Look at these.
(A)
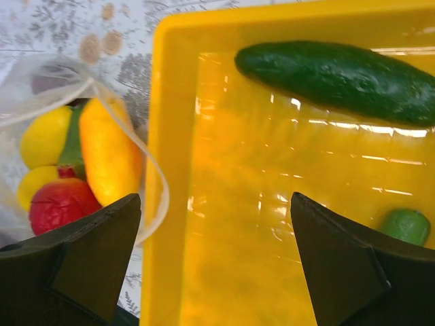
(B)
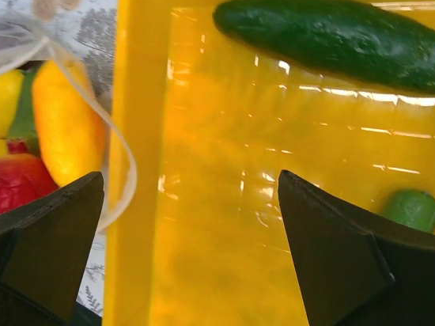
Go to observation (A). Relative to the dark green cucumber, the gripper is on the left.
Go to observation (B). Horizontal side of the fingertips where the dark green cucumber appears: right
